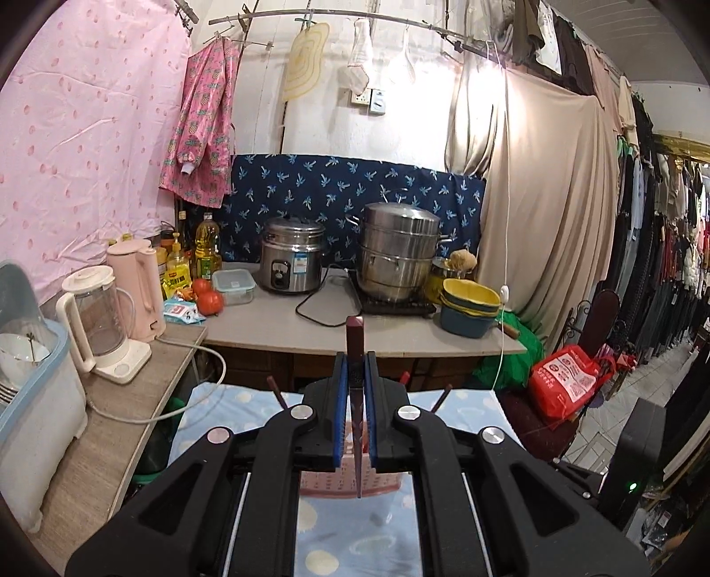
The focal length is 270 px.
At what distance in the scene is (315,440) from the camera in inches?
2.84

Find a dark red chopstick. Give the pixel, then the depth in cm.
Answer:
[353, 355], 11.4 cm

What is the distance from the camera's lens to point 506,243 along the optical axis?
109.9cm

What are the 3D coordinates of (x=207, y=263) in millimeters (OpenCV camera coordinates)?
(-563, -92, 926)

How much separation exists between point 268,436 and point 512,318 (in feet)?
4.50

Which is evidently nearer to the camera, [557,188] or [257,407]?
[257,407]

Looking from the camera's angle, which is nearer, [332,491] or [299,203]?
[332,491]

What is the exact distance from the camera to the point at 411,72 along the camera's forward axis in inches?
34.48

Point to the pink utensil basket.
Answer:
(350,484)

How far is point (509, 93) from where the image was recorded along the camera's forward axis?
0.85 meters

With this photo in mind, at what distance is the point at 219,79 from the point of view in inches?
29.60

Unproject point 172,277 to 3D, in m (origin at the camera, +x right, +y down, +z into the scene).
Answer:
(-0.612, -0.036, 0.769)

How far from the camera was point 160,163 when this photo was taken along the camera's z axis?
0.79 m

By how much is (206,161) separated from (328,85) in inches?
26.03

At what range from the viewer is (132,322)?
0.50 metres

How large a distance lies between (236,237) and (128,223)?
1.784ft

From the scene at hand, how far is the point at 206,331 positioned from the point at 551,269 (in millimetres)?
1492

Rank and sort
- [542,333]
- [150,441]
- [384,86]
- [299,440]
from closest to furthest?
1. [299,440]
2. [150,441]
3. [384,86]
4. [542,333]

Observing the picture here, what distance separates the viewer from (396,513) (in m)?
0.34
